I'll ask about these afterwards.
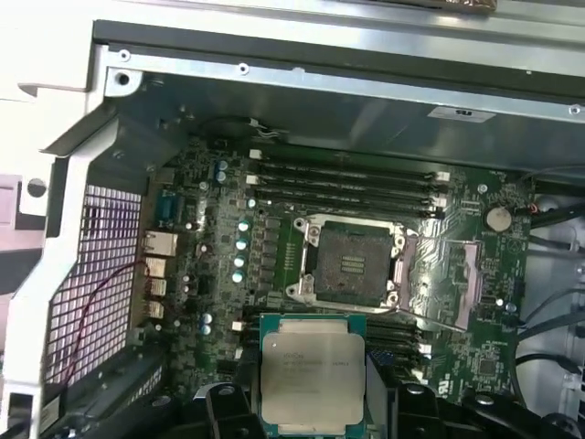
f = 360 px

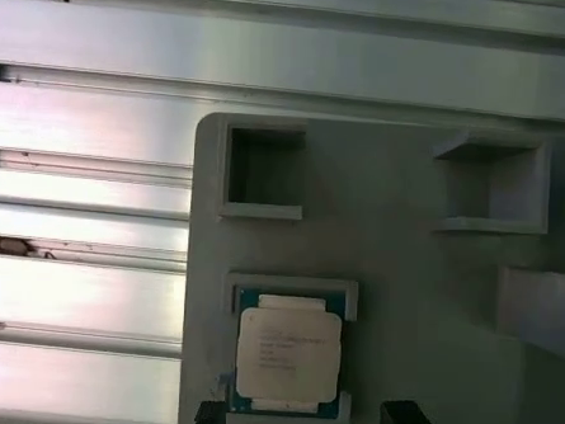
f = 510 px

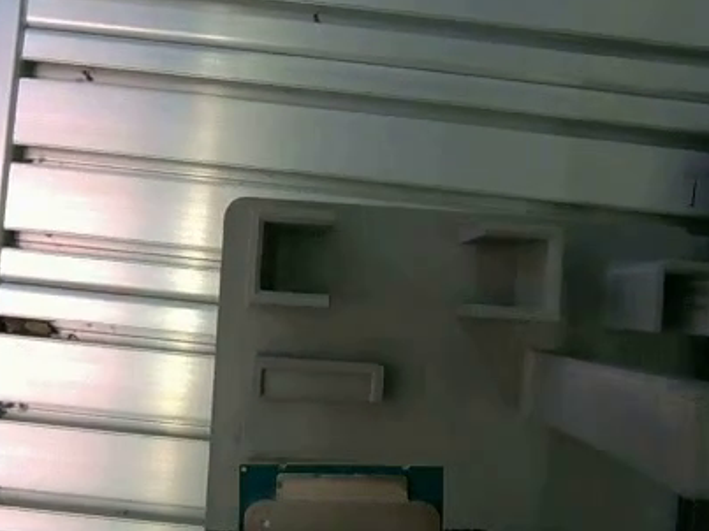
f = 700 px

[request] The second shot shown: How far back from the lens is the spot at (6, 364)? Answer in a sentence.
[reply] The camera is 22.4 centimeters from the spot at (6, 364).
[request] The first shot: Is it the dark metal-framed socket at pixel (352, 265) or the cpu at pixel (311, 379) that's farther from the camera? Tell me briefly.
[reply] Looks like the dark metal-framed socket.
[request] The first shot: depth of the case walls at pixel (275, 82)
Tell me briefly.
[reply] Approximately 15.1 centimeters.
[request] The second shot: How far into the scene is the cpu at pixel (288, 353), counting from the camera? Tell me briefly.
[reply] Roughly 20.8 centimeters.
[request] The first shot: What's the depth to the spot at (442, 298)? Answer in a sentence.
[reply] The depth is 30.1 centimeters.
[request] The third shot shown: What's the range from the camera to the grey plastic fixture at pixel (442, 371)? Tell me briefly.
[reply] Estimated at 31.8 centimeters.
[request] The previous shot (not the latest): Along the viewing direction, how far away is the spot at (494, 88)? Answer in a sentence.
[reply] The spot at (494, 88) sits about 23.6 centimeters away.
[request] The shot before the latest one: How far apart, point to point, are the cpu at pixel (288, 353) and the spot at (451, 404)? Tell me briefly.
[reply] Just about 8.0 centimeters.
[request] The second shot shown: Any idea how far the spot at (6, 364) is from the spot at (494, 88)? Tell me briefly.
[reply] About 25.8 centimeters.
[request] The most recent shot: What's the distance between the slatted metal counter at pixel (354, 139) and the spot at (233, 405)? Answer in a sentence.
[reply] That's roughly 13.3 centimeters.
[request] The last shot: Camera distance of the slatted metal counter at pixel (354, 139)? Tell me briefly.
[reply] Approximately 32.4 centimeters.
